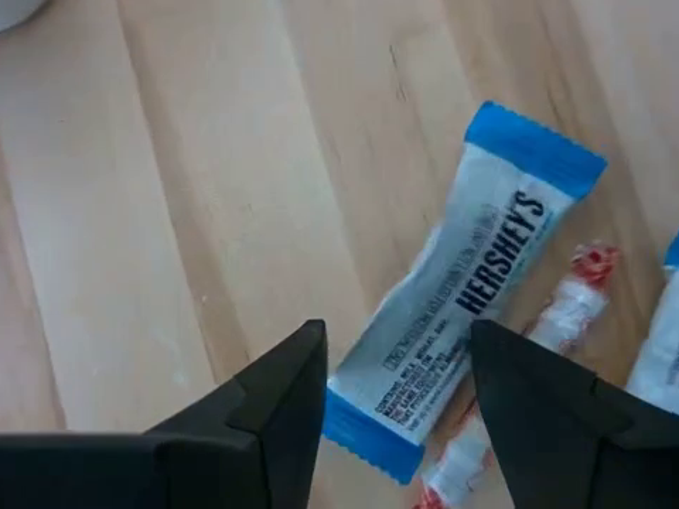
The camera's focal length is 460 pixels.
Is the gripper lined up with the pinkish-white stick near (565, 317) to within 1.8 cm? No.
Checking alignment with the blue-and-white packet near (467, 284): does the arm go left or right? Right.
